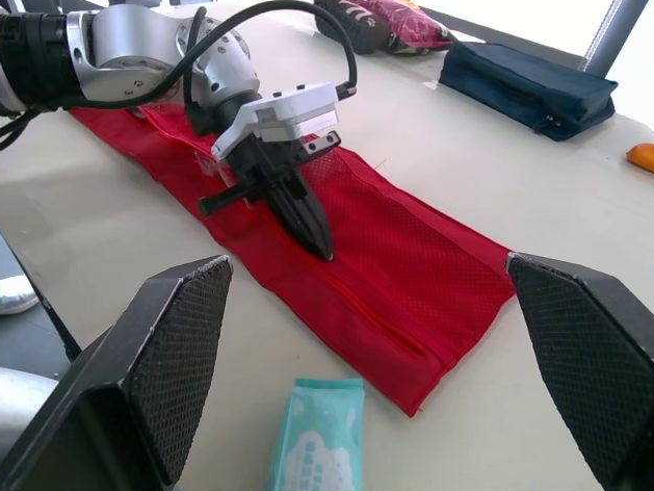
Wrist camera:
- So how far away from us is point (131, 187) in this picture? Use a full sentence.
- In this image, the depth of point (131, 187) is roughly 367 mm.
- how far away is point (161, 235) from the camera in this shot
Use a full sentence.
- The z-distance from the camera to point (161, 235) is 326 mm.
- Quick one: point (93, 202) nearer the lens than point (73, 284)? Answer yes or no.
- no
